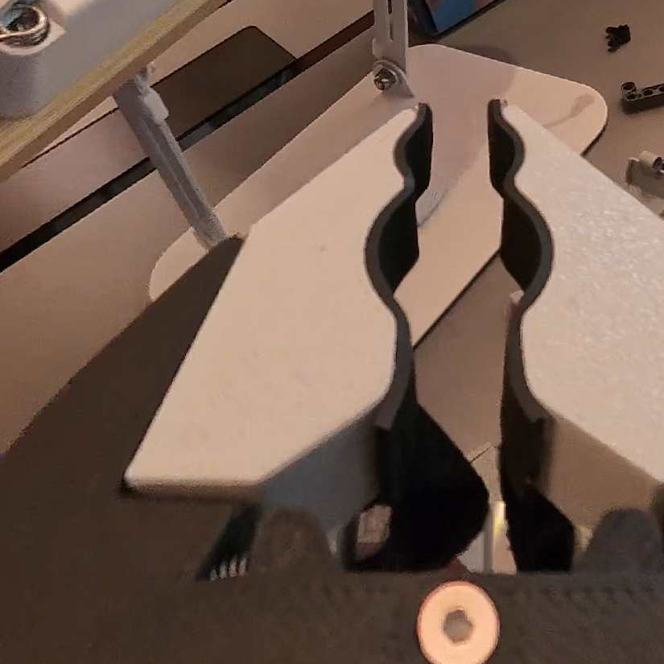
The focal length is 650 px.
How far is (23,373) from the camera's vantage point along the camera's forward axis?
15.06 inches

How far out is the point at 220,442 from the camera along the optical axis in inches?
2.95

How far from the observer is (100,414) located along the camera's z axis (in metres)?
0.08

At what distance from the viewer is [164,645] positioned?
59 millimetres

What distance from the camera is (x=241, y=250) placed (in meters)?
0.10

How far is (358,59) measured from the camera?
41.9 centimetres

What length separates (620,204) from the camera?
0.303 feet

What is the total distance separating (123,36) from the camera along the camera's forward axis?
6.90 inches

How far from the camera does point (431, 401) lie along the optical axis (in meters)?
0.26

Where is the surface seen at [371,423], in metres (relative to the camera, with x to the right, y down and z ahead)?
(0.005, 0.009, 0.074)
